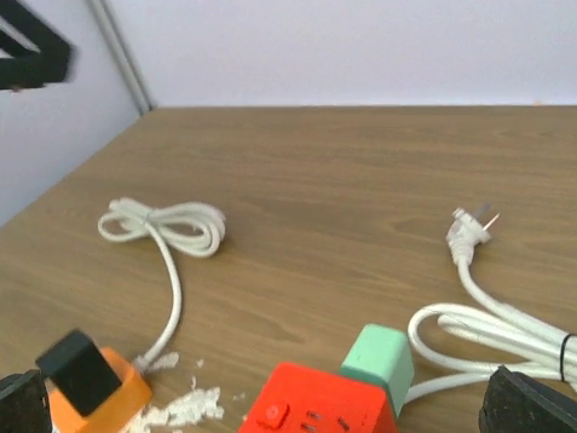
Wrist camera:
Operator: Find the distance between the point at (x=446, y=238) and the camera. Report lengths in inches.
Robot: 15.3in.
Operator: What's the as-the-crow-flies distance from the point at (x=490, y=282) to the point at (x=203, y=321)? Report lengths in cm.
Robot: 23.3cm.
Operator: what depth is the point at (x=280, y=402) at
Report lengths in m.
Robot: 0.218m.
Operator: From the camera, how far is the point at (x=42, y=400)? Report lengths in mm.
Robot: 90mm.
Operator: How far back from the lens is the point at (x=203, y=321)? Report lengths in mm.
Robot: 403mm.
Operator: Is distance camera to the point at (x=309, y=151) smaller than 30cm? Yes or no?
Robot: No.
